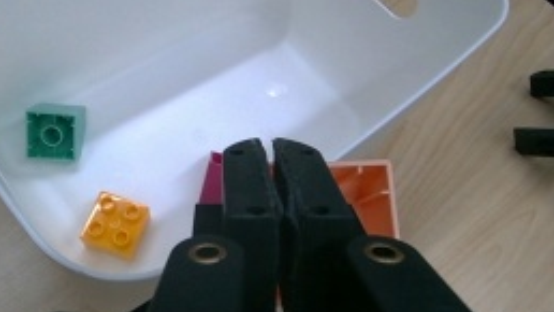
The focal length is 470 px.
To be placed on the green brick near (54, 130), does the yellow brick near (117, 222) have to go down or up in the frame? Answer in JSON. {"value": "up"}
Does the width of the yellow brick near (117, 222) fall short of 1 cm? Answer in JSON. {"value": false}
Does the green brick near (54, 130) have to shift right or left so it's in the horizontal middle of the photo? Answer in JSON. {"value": "right"}
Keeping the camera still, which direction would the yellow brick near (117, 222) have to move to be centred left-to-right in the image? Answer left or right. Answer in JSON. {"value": "right"}
